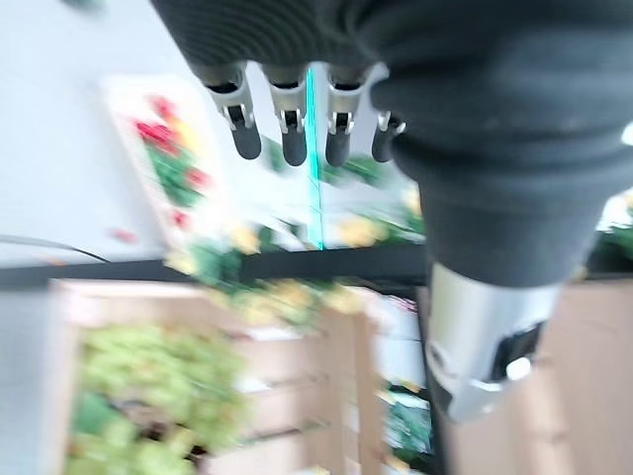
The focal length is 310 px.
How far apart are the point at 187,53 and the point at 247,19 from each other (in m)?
0.026

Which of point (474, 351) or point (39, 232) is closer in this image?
point (474, 351)

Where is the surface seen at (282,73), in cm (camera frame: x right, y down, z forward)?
(-1.5, -6.6, 11.3)

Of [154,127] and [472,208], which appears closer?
[472,208]

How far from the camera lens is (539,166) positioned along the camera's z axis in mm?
48

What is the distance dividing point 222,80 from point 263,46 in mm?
41

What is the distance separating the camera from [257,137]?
17.2 centimetres

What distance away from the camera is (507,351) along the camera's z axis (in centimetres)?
6.9

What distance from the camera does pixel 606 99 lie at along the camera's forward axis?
0.141ft

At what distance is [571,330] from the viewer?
0.207 metres

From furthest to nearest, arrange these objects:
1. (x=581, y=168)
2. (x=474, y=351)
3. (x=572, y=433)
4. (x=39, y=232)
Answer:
(x=39, y=232) → (x=572, y=433) → (x=474, y=351) → (x=581, y=168)

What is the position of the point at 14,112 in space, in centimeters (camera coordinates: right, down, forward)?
(-74.5, -34.5, 73.6)

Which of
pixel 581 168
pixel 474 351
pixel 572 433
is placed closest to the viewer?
pixel 581 168

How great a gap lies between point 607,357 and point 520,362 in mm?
191

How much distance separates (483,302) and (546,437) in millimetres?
213

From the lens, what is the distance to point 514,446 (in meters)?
0.211

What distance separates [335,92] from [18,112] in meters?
0.993

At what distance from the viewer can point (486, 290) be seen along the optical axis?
0.062 meters

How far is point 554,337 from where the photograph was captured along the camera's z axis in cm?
21.0

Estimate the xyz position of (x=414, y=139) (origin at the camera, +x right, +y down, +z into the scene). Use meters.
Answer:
(0.018, -0.022, 0.060)

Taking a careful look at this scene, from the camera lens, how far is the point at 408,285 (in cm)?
26.0

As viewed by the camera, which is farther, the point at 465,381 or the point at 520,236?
the point at 465,381

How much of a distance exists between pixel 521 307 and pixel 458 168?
3.1 centimetres
